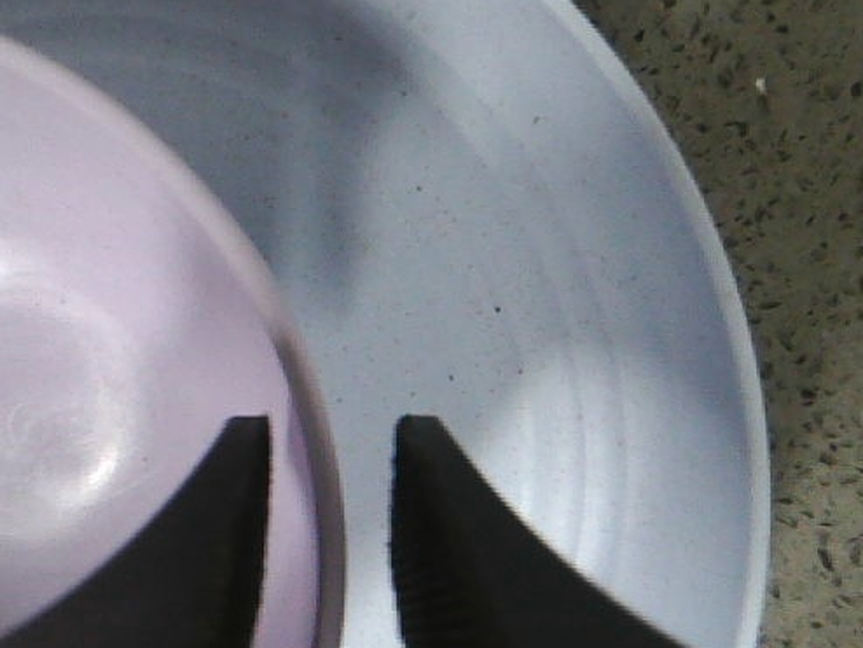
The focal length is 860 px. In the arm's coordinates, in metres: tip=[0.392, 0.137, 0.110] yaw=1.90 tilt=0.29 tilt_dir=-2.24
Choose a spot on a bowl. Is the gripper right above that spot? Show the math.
Bowl: pixel (6, 364)
Spot straight below the gripper: (335, 476)
Error right in the picture ≈ -0.068 m
Error up in the picture ≈ 0.004 m
Picture right, in the arm's axes = (cos(yaw), sin(yaw)) = (cos(1.90), sin(1.90)) = (-0.323, 0.946)
Picture up, in the arm's axes = (-sin(yaw), cos(yaw)) = (-0.946, -0.323)
Move = error right × picture right + error up × picture up = -0.068 × (-0.323, 0.946) + 0.004 × (-0.946, -0.323) = (0.018, -0.066) m
Goal = tip + move = (0.392, 0.137) + (0.018, -0.066) = (0.410, 0.071) m
Length of the move = √(0.018² + (-0.066)²) = 0.068 m
Lined up (within 0.02 m)? 0.068 ≥ 0.02, so no
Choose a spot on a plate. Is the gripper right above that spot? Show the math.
Plate: pixel (528, 259)
Spot straight below the gripper: (335, 476)
Error right in the picture ≈ 0.027 m
Error up in the picture ≈ 0.028 m
Picture right, in the arm's axes = (cos(yaw), sin(yaw)) = (cos(1.90), sin(1.90)) = (-0.323, 0.946)
Picture up, in the arm's axes = (-sin(yaw), cos(yaw)) = (-0.946, -0.323)
Move = error right × picture right + error up × picture up = 0.027 × (-0.323, 0.946) + 0.028 × (-0.946, -0.323) = (-0.035, 0.016) m
Goal = tip + move = (0.392, 0.137) + (-0.035, 0.016) = (0.357, 0.153) m
Length of the move = √((-0.035)² + 0.016²) = 0.038 m
Lined up (within 0.02 m)? 0.038 ≥ 0.02, so no
